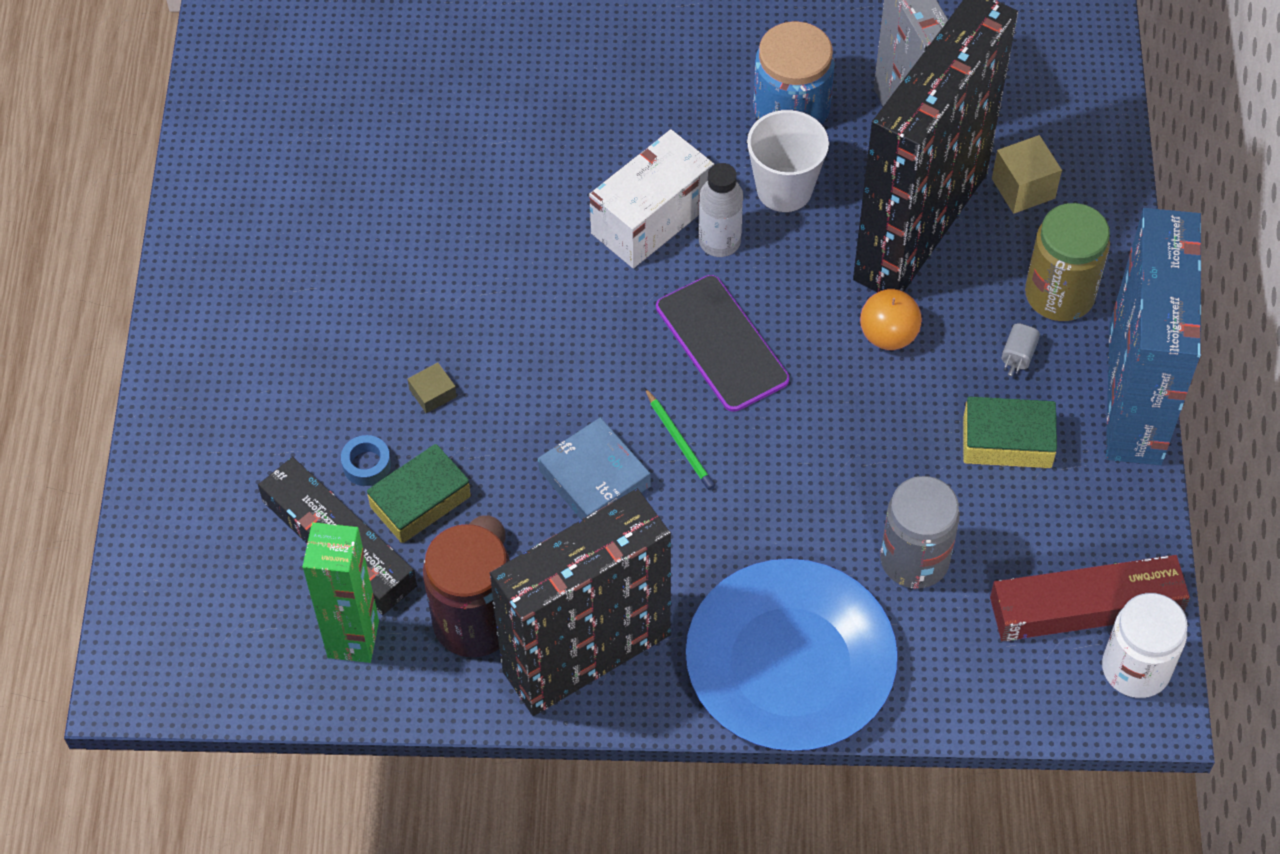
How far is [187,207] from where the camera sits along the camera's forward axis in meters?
2.65

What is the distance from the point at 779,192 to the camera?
8.545 ft

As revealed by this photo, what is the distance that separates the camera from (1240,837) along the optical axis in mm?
2875

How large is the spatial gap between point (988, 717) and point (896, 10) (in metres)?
0.76

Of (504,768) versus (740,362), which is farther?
(504,768)

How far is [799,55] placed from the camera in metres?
2.62

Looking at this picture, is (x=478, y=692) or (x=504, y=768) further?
(x=504, y=768)

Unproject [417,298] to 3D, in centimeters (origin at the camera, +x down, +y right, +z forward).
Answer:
(-13.7, -23.7, 259.0)

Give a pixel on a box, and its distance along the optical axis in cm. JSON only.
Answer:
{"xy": [593, 469], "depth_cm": 244.9}

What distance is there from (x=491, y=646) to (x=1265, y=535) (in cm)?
96.0

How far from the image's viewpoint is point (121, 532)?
244.8cm

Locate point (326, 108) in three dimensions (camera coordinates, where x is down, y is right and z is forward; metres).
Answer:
(-0.357, -0.351, 2.722)

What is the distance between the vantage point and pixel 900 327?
250.8 cm

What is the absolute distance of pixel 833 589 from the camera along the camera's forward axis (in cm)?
239.1

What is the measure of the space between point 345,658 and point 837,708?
0.48 metres

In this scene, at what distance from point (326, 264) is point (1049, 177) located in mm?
782

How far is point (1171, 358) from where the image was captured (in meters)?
2.31

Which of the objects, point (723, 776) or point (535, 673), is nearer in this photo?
point (535, 673)
